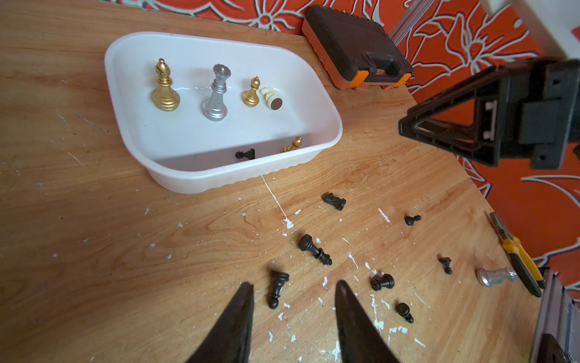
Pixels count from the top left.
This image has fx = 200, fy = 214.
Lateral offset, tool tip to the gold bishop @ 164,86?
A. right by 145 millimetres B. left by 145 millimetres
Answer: B
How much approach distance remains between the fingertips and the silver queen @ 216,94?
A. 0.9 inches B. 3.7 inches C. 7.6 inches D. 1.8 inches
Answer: C
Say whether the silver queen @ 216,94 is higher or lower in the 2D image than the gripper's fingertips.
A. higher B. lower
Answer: A
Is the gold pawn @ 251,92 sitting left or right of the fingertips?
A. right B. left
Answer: B
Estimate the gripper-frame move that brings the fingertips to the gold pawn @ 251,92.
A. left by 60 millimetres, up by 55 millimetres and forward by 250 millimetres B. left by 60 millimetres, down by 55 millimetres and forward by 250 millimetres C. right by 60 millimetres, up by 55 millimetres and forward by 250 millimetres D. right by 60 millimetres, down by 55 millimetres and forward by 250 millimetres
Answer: A
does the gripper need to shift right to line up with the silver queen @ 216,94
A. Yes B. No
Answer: B
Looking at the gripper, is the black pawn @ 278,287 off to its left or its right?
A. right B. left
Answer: B
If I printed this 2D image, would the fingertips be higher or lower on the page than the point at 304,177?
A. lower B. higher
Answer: A
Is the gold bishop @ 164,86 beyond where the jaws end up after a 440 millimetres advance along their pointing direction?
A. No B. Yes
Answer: A
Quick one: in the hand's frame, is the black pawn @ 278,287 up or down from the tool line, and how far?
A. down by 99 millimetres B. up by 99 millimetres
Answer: A
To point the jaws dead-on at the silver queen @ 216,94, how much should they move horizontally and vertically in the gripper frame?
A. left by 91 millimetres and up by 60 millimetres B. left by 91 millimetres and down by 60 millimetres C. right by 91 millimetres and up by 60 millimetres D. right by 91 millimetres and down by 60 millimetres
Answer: A
